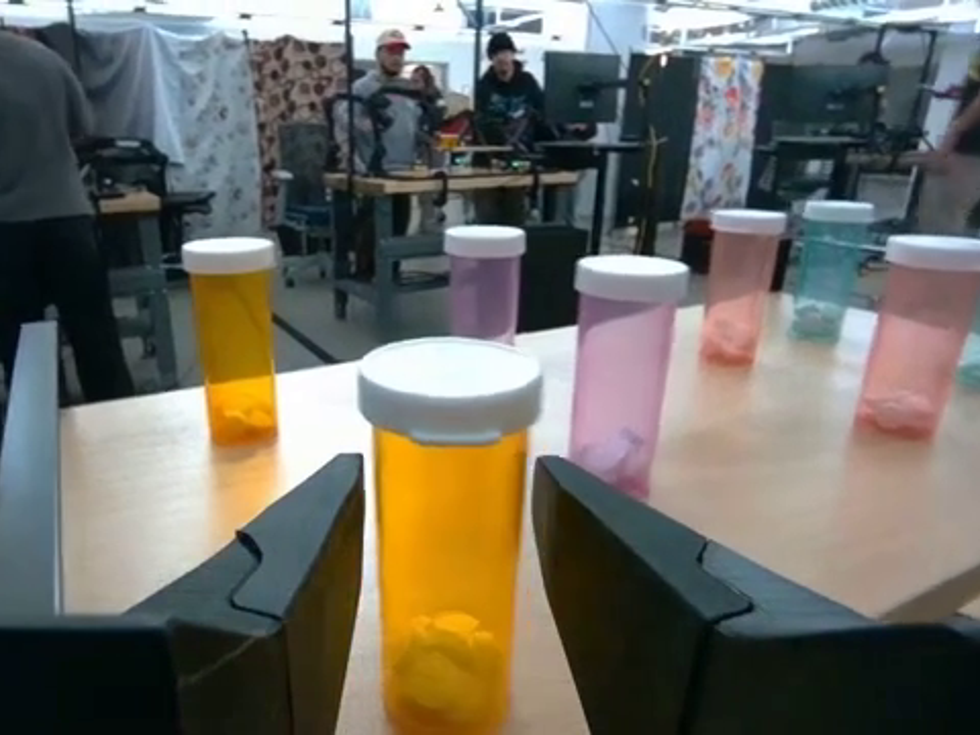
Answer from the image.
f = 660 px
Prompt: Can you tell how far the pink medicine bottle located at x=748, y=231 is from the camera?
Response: 26.4 cm.

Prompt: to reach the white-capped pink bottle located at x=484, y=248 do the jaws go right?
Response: Yes.

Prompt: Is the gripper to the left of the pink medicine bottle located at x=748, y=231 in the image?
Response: Yes.

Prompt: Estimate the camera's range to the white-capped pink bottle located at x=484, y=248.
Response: 21.5 cm.

